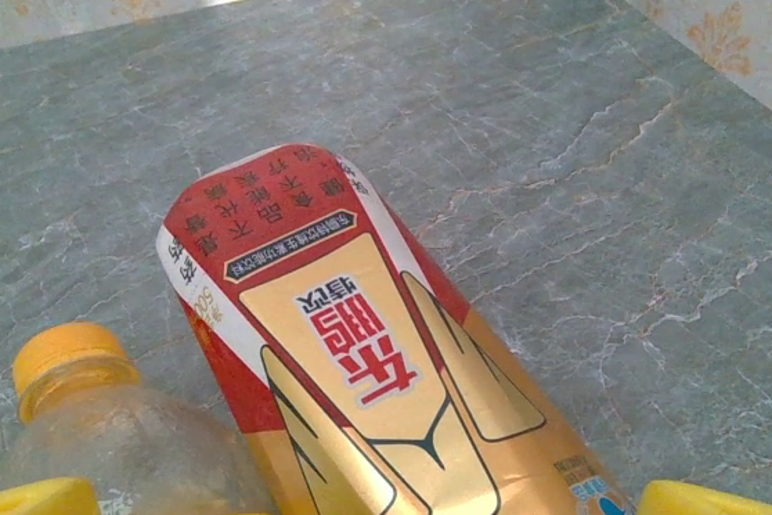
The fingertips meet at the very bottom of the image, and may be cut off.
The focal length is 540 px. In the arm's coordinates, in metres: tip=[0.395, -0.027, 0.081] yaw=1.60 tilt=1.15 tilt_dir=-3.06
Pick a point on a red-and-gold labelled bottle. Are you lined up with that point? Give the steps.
Red-and-gold labelled bottle: pixel (389, 389)
Spot straight below the gripper: (370, 510)
Gap right in the picture ≈ 0.004 m
Gap up in the picture ≈ 0.022 m
Picture right, in the arm's axes = (cos(yaw), sin(yaw)) = (cos(1.60), sin(1.60)) = (-0.029, 1.000)
Picture up, in the arm's axes = (-sin(yaw), cos(yaw)) = (-1.000, -0.029)
Move = gap right · picture right + gap up · picture up = 0.004 · (-0.029, 1.000) + 0.022 · (-1.000, -0.029) = (-0.022, 0.003) m
New position = tip + move = (0.395, -0.027) + (-0.022, 0.003) = (0.373, -0.024) m
Distance to move = √((-0.022)² + 0.003²) = 0.022 m
Lined up (within 0.02 m)? 0.022 ≥ 0.02, so no
